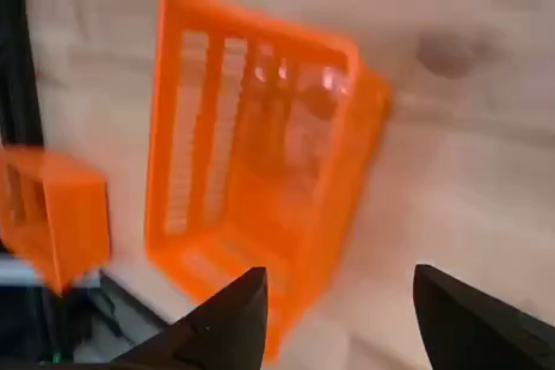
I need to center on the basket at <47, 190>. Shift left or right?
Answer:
left
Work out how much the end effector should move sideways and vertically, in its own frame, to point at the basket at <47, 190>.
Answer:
left: 244 mm, then down: 43 mm
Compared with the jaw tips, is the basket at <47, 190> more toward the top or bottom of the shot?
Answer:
top
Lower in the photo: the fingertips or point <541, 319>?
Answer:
point <541, 319>
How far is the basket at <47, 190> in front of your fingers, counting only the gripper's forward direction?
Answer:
236 mm
